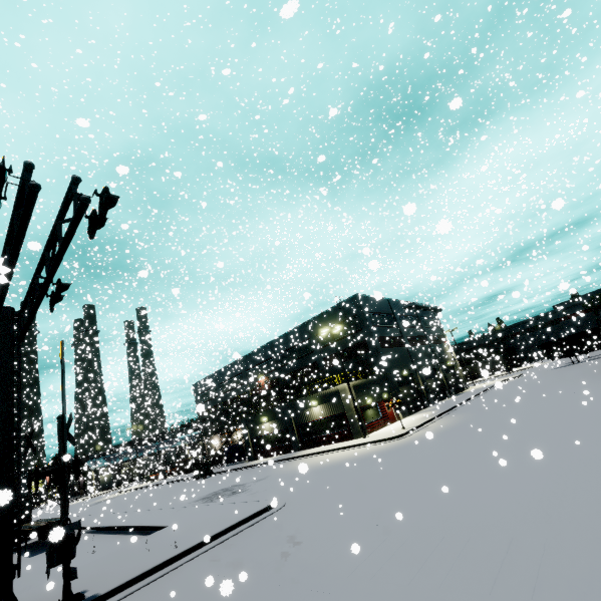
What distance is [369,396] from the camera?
31.7 metres

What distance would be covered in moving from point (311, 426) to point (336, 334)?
12510 mm

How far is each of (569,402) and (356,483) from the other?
1321 cm

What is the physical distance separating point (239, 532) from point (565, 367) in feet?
152

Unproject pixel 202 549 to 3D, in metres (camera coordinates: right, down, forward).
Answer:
(-3.37, 8.59, 10.73)

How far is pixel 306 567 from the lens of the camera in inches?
291

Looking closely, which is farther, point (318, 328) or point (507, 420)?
point (318, 328)

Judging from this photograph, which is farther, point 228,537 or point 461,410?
point 461,410

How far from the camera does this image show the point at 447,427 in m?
21.3

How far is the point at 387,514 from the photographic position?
9223mm

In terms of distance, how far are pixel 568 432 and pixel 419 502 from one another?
23.4 feet

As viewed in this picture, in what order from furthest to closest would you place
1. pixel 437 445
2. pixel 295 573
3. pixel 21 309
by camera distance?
1. pixel 437 445
2. pixel 21 309
3. pixel 295 573

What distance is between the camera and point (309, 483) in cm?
1678

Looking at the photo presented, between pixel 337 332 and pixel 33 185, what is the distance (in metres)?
36.8

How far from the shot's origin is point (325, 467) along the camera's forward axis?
2022cm

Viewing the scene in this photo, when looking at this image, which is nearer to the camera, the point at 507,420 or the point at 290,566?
the point at 290,566

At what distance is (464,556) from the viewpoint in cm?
598

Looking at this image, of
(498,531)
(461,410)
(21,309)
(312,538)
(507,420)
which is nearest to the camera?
(498,531)

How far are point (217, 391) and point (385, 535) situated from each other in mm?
52998

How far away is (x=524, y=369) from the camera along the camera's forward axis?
63.4 m

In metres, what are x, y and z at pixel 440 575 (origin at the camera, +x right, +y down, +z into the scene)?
(2.51, 4.94, 5.60)

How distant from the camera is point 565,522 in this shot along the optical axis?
615 cm

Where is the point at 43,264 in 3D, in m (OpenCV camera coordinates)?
(-7.20, -0.97, 9.00)
